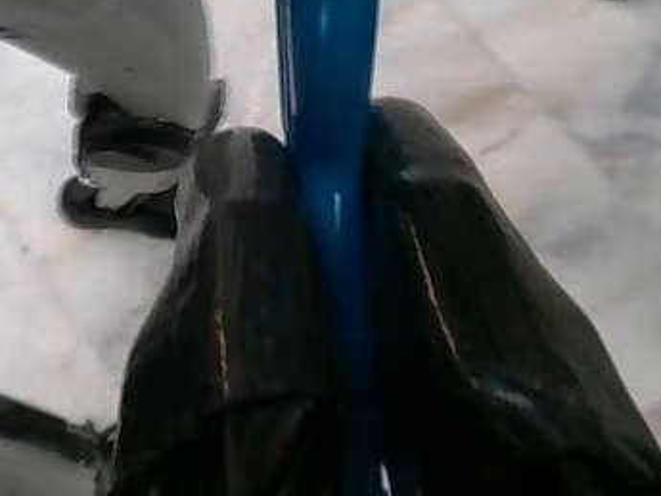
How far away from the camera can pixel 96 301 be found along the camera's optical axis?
0.772 metres

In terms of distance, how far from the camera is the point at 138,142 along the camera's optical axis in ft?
1.457

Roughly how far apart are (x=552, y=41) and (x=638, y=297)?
32.4 centimetres

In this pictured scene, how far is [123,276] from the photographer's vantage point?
77.8 centimetres

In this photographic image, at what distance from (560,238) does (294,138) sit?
0.842 metres

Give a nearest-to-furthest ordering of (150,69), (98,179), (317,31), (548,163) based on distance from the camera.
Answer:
(317,31), (150,69), (98,179), (548,163)

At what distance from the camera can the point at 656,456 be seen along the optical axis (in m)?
0.074

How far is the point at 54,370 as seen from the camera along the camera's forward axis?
75.3 cm

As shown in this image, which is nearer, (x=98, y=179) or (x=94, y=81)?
(x=94, y=81)

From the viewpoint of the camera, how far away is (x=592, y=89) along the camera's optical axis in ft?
3.078

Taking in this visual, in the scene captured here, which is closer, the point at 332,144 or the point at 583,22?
the point at 332,144

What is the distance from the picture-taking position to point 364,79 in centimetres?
7.3

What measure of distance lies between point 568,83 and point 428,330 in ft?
3.077

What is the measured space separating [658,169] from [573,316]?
92.0 cm

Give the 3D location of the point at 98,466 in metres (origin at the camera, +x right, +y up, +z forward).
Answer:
(-0.134, -0.125, 0.437)

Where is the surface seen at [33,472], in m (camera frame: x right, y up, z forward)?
(-0.134, -0.101, 0.338)

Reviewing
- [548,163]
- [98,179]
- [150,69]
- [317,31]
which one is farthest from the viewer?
[548,163]

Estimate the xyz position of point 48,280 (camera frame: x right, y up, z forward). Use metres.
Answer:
(-0.291, -0.033, 0.774)

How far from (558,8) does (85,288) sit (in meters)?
0.660

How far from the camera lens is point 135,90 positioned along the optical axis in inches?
15.48

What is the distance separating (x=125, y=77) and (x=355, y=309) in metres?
0.333

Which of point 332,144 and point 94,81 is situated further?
point 94,81

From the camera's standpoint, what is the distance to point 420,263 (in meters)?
0.065
